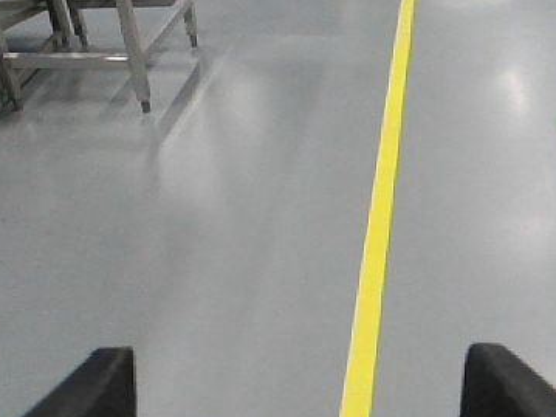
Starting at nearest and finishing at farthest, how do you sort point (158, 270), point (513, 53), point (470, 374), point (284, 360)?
point (470, 374) → point (284, 360) → point (158, 270) → point (513, 53)

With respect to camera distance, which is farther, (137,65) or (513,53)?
(513,53)

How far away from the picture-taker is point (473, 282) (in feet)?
5.648

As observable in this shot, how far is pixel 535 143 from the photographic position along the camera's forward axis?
7.243 ft

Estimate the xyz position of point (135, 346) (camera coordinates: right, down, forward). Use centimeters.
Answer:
(-30.3, 29.4, 164.3)

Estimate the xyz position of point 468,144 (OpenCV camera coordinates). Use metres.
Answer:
(0.557, -0.186, 2.230)

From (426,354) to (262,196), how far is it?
28.48 inches

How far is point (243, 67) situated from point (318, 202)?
3.197 ft

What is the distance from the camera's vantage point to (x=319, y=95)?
8.508ft

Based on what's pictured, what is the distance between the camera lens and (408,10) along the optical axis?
3192 millimetres

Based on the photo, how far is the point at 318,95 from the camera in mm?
2594

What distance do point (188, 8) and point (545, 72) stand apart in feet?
4.428

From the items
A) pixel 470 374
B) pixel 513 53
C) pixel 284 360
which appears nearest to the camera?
pixel 470 374

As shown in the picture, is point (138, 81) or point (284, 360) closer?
point (284, 360)

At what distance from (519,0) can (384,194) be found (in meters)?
1.571

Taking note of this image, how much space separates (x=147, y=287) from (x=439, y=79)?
133.0cm

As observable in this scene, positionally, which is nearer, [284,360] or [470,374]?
[470,374]

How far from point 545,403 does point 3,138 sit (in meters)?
2.616

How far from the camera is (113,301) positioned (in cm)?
177.4

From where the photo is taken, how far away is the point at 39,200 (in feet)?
7.140

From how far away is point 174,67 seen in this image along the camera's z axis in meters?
2.891

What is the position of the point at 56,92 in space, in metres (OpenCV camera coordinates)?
(-0.798, -0.420, 2.800)

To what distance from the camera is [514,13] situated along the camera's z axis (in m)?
3.067
